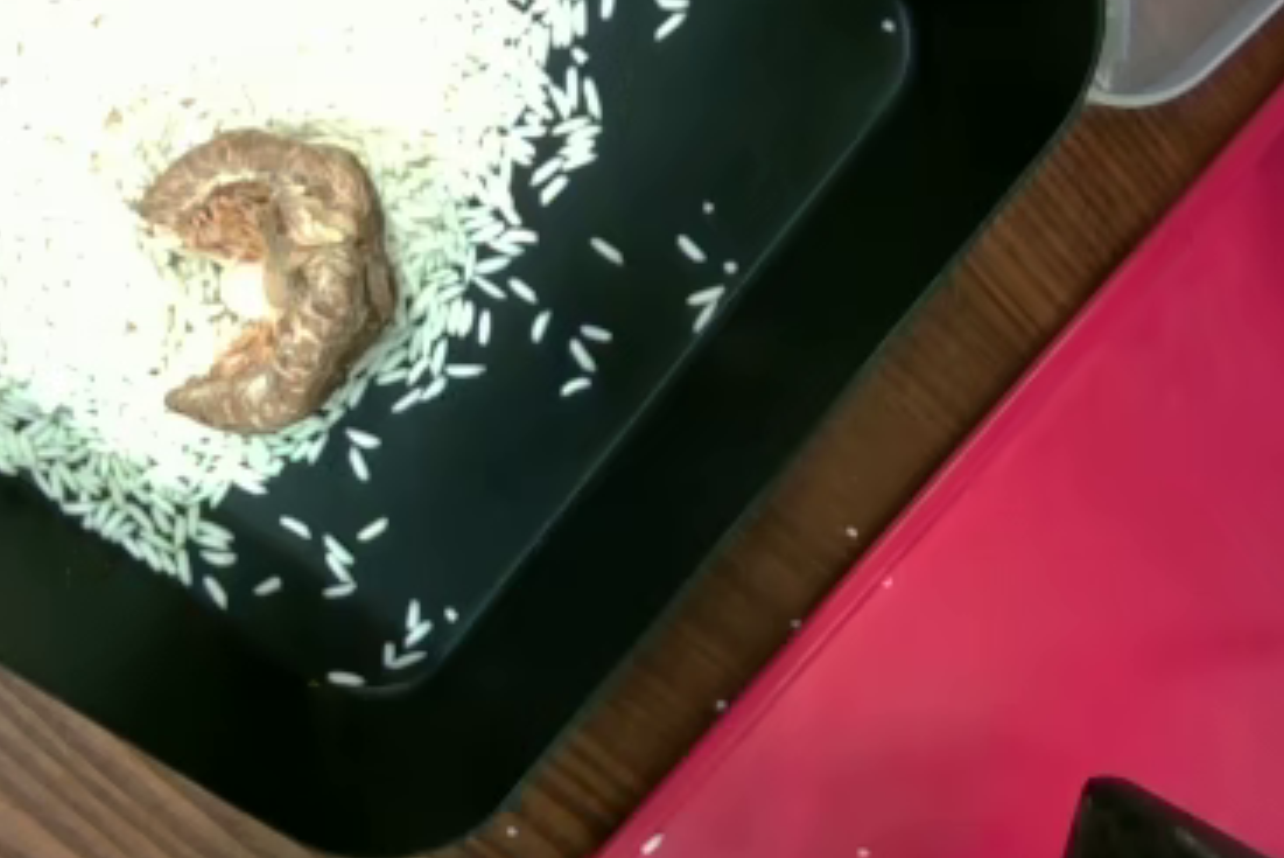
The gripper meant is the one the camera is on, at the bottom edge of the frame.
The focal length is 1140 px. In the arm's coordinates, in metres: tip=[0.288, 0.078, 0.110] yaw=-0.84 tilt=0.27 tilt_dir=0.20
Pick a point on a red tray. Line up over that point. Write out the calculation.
Red tray: at (1194, 597)
Where the gripper would land: (426, 479)
Error right in the image ≈ 0.167 m
Error up in the image ≈ -0.031 m
Image right, in the arm's axes = (cos(yaw), sin(yaw)) = (cos(-0.84), sin(-0.84)) = (0.667, -0.745)
Image up, in the arm's axes = (-sin(yaw), cos(yaw)) = (0.745, 0.667)
Move = error right · image right + error up · image up = 0.167 · (0.667, -0.745) + (-0.031) · (0.745, 0.667) = (0.088, -0.145) m
Target = tip + move = (0.288, 0.078) + (0.088, -0.145) = (0.376, -0.067) m
Distance to move = √(0.088² + (-0.145)²) = 0.170 m
Already lined up (within 0.02 m)? 0.170 ≥ 0.02, so no
